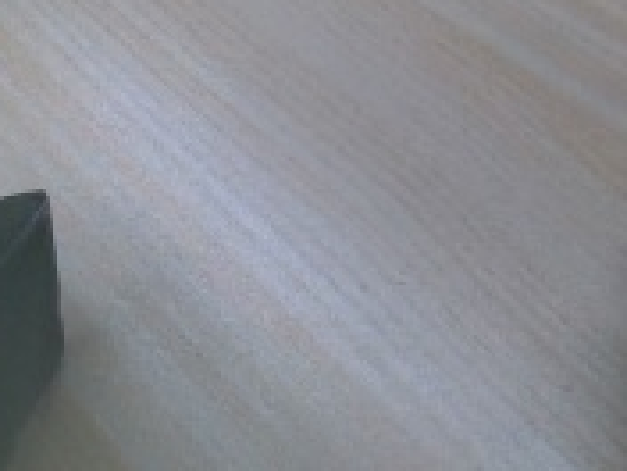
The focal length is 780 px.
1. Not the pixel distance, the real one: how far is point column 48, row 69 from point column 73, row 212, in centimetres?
2.7 cm.
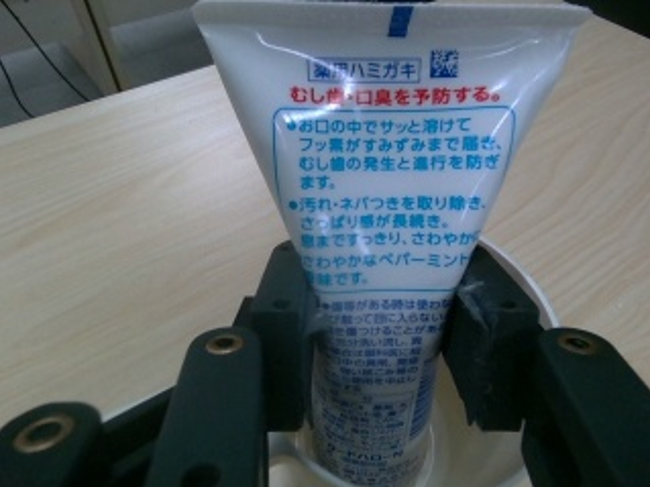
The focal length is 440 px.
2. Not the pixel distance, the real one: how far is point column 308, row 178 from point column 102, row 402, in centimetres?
16.2 cm.
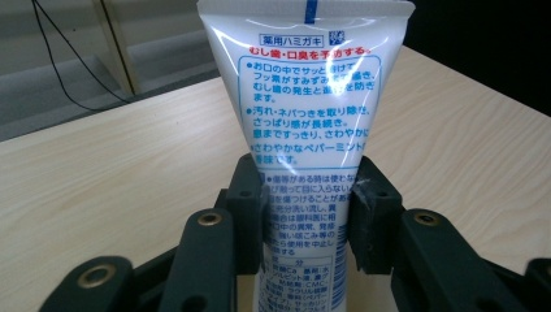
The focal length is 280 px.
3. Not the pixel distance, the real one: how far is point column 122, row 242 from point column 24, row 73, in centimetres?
151.9 cm.
